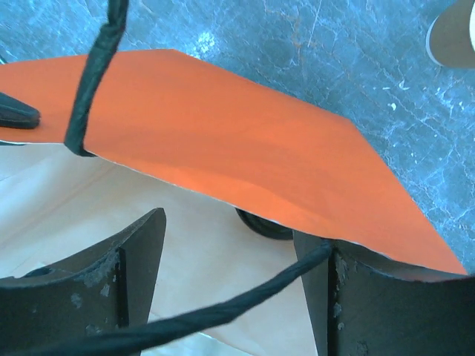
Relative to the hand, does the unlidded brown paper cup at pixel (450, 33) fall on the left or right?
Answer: right
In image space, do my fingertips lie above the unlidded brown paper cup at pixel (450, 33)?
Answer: no
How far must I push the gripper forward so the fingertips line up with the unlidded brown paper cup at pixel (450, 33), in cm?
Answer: 19.2
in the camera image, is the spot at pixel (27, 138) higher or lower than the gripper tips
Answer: higher
